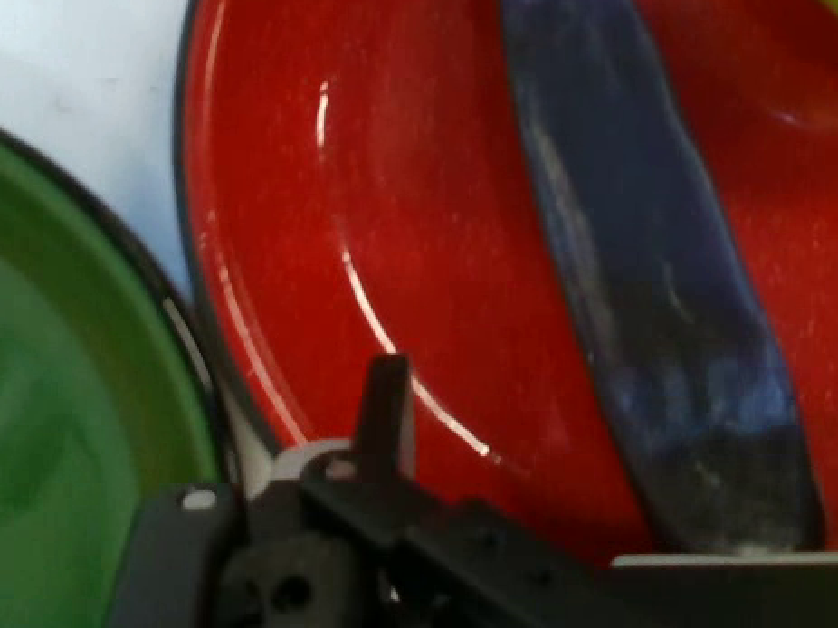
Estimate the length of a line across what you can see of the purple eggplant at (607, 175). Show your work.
True size ≈ 3.5 cm
Opposite edges: (535, 200), (694, 145)
Size in the image = √((694 - 535)² + (200 - 145)²) = 168 px
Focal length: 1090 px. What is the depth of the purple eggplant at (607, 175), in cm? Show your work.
Distance = focal length × true size / size in the image = 1090 × 3.5 / 168 = 22.7 cm
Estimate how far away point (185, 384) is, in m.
0.234
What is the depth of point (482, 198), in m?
0.267
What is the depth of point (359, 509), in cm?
12.0
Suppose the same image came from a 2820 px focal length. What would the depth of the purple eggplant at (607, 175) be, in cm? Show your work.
Distance = focal length × true size / size in the image = 2820 × 3.5 / 168 = 58.8 cm
